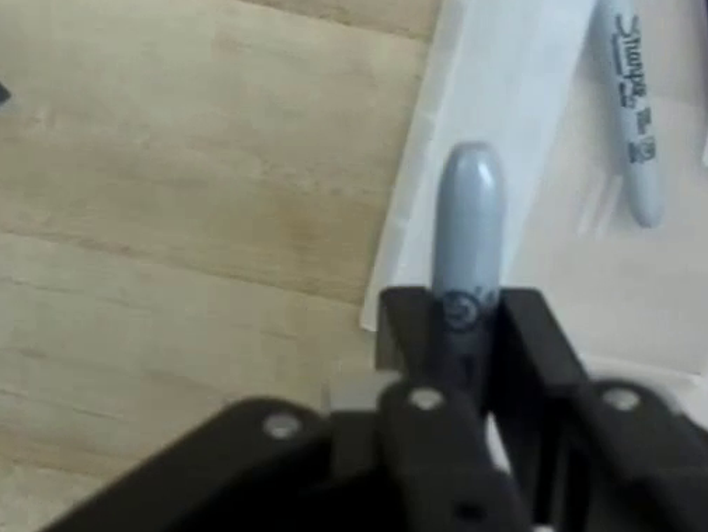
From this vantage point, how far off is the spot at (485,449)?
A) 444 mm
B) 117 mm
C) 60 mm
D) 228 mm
B
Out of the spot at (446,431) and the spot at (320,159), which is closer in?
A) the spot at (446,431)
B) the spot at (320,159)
A
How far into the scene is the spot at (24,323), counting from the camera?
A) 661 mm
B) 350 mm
B
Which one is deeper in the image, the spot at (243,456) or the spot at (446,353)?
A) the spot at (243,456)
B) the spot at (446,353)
B
